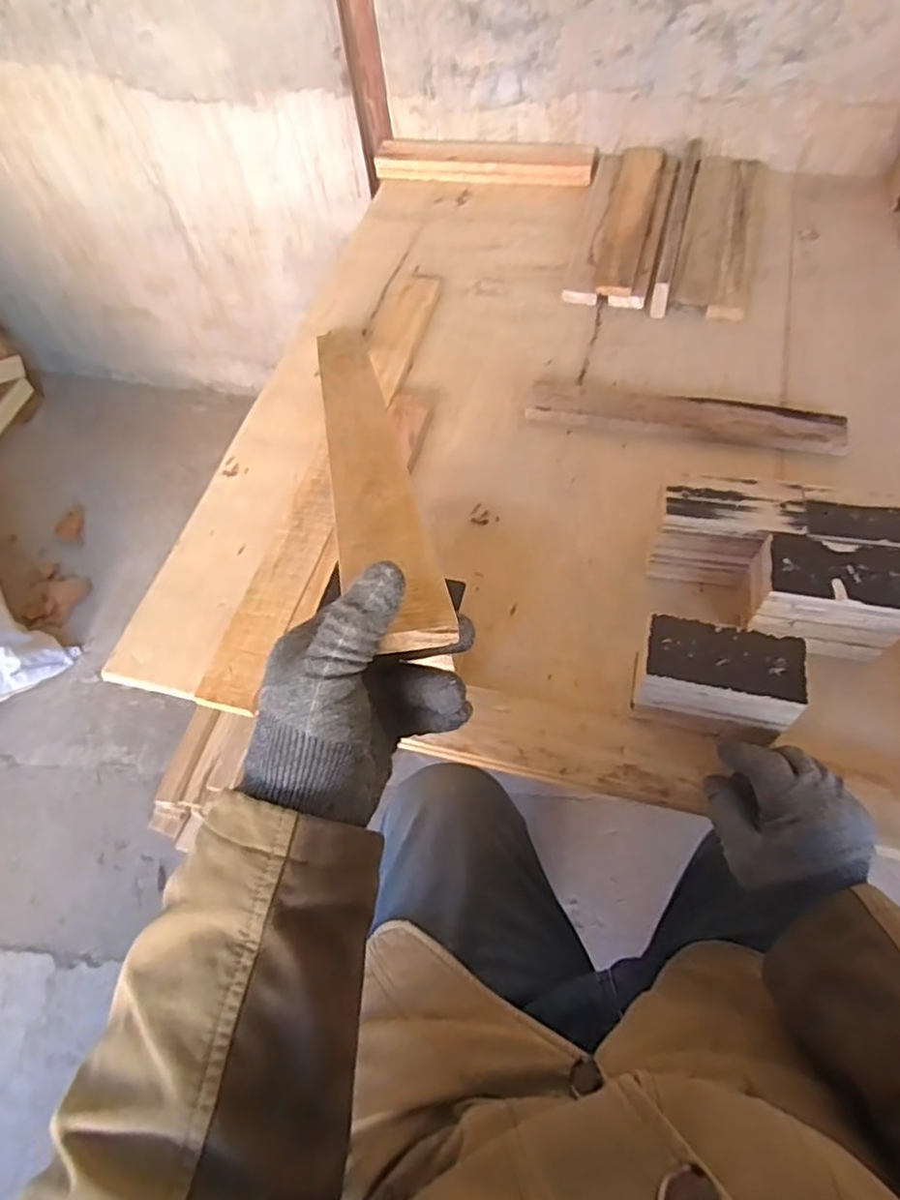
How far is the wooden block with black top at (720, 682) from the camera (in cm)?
52.8
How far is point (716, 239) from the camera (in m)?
0.88
